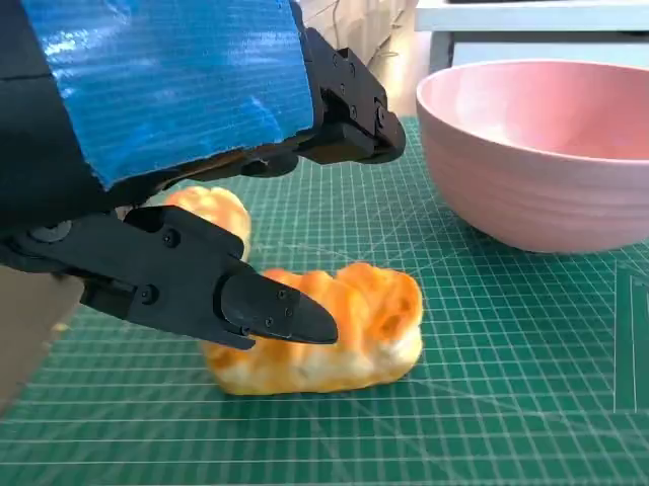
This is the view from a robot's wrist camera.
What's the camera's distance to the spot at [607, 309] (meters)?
About 0.236 meters.
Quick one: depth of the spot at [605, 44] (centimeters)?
About 88.3 centimeters.
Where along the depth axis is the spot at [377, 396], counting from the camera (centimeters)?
About 19.5 centimeters.
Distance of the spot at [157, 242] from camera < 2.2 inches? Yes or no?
No.
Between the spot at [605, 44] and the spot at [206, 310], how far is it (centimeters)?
About 113.1 centimeters.
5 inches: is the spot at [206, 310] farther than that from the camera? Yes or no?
No.
